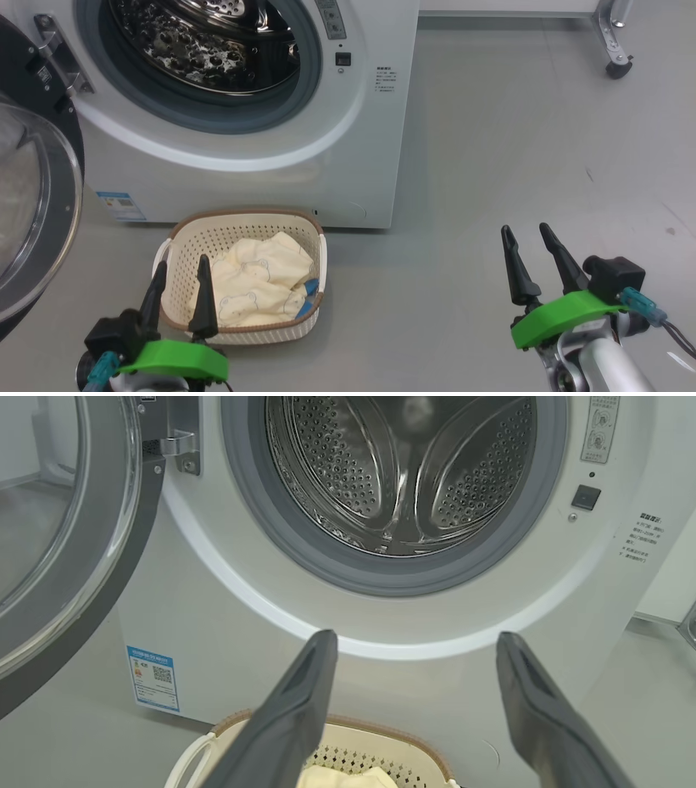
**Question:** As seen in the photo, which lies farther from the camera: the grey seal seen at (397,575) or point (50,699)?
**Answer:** point (50,699)

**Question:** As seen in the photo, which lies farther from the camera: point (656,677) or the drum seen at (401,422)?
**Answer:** point (656,677)

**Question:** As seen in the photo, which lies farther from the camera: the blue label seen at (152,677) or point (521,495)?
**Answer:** the blue label seen at (152,677)

